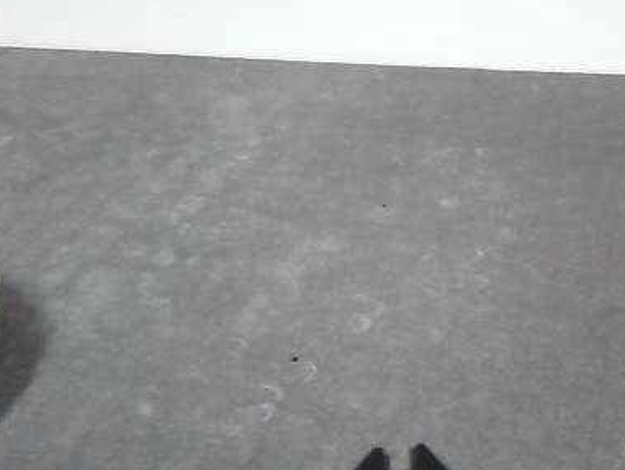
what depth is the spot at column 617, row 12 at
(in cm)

Roughly 64.3 cm.

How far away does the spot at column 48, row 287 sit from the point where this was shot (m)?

Roughly 0.401 m.

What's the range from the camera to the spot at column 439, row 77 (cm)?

Roughly 68.0 cm.

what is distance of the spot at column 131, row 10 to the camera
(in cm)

Roughly 74.6 cm.

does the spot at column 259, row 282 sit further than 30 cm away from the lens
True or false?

True.

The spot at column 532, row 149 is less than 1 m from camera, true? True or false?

True.

